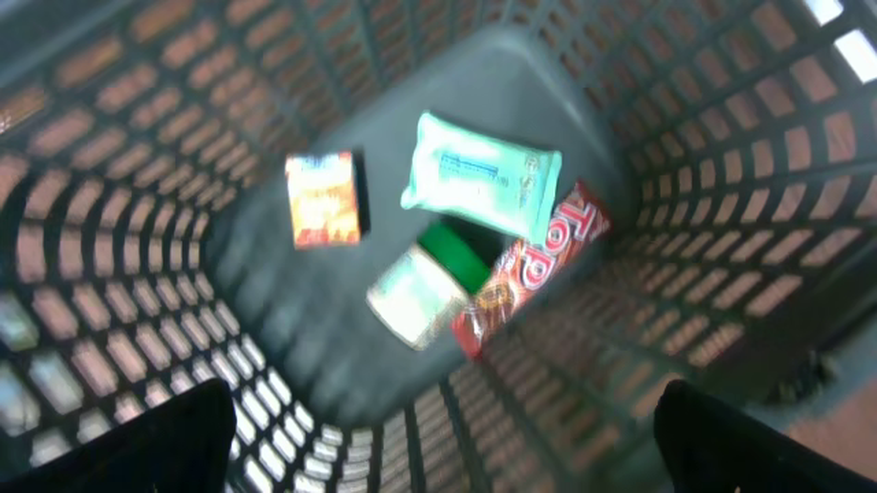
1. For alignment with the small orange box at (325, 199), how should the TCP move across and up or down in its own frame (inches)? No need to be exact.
4 in left and 2 in down
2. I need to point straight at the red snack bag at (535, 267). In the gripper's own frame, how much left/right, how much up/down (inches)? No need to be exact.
3 in right and 4 in down
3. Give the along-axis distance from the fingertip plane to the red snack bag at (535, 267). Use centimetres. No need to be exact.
Approximately 27 cm
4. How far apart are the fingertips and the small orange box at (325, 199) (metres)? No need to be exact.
Approximately 0.30 m
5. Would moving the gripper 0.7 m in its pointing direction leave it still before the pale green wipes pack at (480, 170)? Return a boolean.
False
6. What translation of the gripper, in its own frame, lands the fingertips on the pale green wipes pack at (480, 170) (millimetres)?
32 mm right, 35 mm down and 295 mm forward
